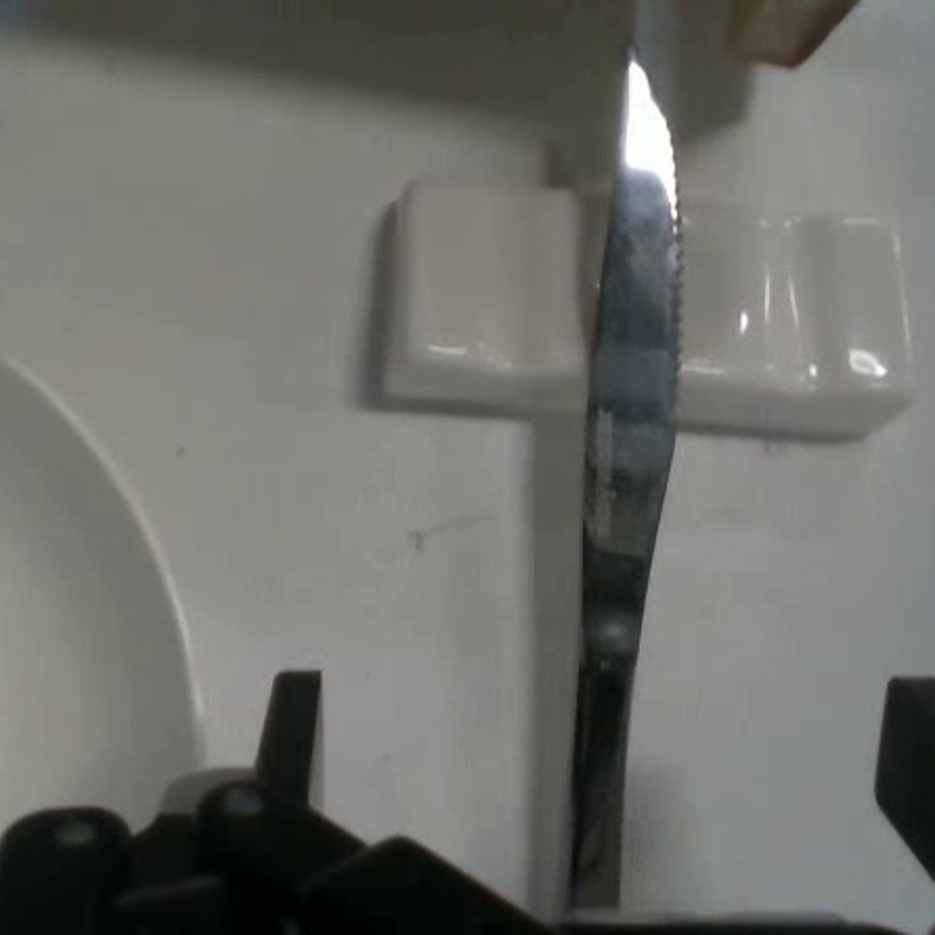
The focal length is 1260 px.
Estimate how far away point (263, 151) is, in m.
0.265
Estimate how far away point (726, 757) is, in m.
0.246
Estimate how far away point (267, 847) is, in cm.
12.1
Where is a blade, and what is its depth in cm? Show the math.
Pixel: (636, 355)
Endpoints: (585, 478), (665, 482)
Size in the image = √((665 − 585)² + (482 − 478)²) = 80 px
Physical size ≈ 1.5 cm
Depth = focal length × physical size ÷ size in the image = 1260 × 1.5 ÷ 80 = 23.6 cm
